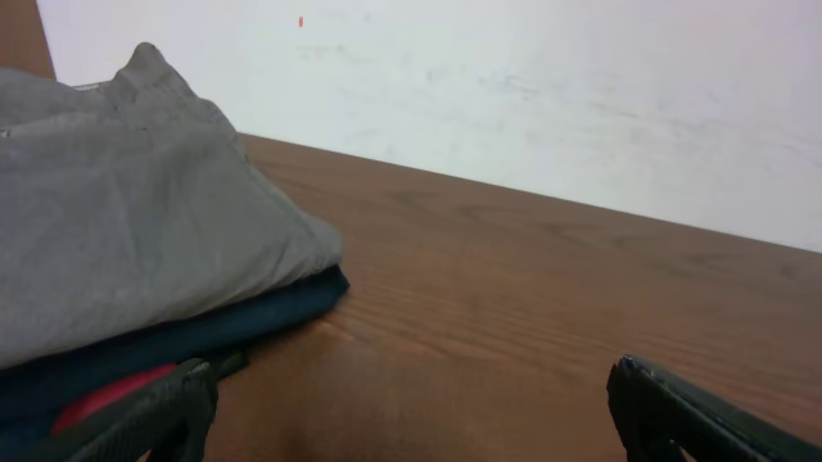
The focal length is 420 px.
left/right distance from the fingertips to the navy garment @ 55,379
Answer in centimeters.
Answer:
For the navy garment @ 55,379: 14.4 cm to the left.
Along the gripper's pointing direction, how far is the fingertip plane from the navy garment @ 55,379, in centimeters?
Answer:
Close to 5.3 cm.
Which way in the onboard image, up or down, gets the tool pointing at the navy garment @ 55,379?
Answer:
The gripper should go down.
